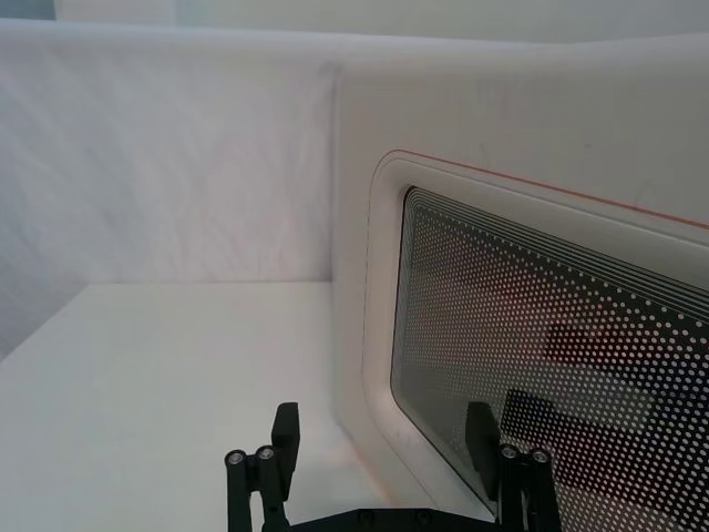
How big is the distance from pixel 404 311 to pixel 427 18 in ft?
1.58

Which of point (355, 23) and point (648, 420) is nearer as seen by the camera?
point (648, 420)

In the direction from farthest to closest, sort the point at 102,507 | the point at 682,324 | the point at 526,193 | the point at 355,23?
1. the point at 355,23
2. the point at 102,507
3. the point at 526,193
4. the point at 682,324

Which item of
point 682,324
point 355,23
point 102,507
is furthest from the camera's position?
point 355,23

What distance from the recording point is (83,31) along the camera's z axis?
0.44m

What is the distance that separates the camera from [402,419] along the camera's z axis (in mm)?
259

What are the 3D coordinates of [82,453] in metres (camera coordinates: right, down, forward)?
(-0.200, 0.136, 0.315)

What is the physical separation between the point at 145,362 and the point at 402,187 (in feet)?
1.07

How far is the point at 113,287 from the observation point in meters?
0.55

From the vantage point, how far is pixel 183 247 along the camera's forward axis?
1.802 feet

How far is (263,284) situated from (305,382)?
0.20 metres

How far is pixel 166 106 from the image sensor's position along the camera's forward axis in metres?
0.48

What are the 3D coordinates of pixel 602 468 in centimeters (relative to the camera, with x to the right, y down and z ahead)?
(8.7, 7.2, 15.5)

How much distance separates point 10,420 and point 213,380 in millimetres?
151

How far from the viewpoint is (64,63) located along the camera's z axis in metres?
0.45

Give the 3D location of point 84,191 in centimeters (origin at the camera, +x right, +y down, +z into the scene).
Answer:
(-31.9, -8.8, 50.8)

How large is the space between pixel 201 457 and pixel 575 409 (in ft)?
0.89

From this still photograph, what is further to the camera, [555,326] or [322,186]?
[322,186]

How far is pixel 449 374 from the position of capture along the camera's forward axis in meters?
0.21

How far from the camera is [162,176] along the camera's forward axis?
511mm

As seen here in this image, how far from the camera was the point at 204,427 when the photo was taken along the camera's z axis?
0.35 metres

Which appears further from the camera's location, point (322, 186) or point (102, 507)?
point (322, 186)

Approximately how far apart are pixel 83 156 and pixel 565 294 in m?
0.53
